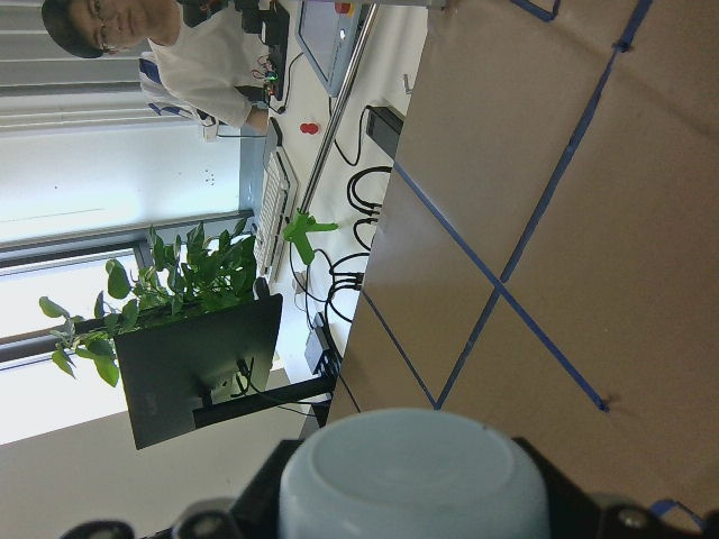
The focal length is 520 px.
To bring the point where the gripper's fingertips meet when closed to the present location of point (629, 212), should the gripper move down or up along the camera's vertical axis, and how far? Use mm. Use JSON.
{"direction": "up", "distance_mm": 102}

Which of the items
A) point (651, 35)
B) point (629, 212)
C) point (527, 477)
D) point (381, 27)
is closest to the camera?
point (527, 477)

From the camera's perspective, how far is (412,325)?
0.735m

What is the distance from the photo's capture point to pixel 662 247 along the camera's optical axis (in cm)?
38.7

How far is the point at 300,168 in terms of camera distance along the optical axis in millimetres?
1183

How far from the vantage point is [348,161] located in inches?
37.57

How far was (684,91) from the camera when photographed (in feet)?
1.153

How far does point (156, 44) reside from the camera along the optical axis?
4.627ft

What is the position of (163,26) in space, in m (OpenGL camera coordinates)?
(-0.535, 0.635, -1.370)

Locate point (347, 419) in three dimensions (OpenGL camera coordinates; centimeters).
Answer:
(-0.5, -4.1, -13.8)

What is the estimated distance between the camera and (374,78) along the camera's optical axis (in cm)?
82.5

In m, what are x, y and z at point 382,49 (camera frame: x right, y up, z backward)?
(0.025, 0.329, -0.790)

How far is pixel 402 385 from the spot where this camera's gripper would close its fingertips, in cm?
64.8

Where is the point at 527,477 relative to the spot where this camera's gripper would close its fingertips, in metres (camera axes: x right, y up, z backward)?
(0.025, 0.014, 0.046)

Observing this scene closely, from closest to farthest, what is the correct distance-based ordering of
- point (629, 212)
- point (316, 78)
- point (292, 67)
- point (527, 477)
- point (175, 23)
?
point (527, 477) → point (629, 212) → point (316, 78) → point (292, 67) → point (175, 23)

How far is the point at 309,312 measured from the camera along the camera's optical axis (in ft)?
4.252

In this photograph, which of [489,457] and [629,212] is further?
[629,212]

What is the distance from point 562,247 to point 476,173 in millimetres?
131

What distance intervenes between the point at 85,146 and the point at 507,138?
3449mm

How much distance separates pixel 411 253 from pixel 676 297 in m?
0.362

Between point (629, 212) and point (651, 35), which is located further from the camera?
point (629, 212)

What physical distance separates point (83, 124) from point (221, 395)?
2.736 meters

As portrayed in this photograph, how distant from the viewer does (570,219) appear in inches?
17.99

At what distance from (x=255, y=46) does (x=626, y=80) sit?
1.248m

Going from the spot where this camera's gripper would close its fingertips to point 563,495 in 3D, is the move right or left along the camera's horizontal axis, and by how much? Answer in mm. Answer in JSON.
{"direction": "right", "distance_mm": 32}

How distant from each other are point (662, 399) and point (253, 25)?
3.471 ft
